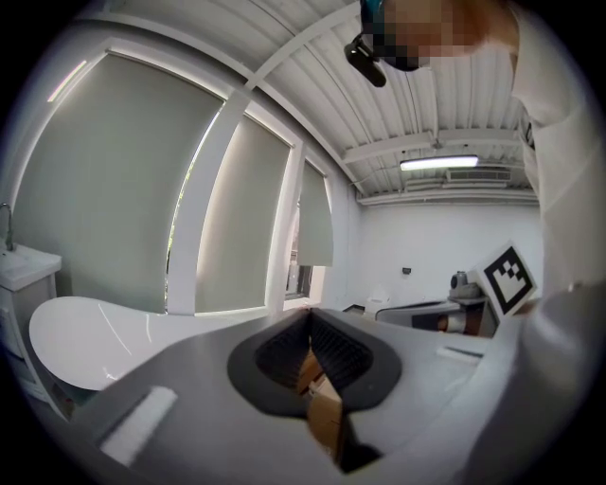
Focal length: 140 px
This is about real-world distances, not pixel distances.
| Euclidean distance the point at (x=270, y=210) to the point at (x=325, y=282) | 4.5 feet |
| the point at (x=240, y=126) distance from lens | 3.9 feet |
| the point at (x=270, y=210) depth estimate | 5.2 feet |
| camera proximity the point at (x=188, y=262) vs the point at (x=322, y=200) | the point at (x=188, y=262) |
| spatial distance the point at (x=188, y=262) to the point at (x=322, y=200) | 6.7 feet |
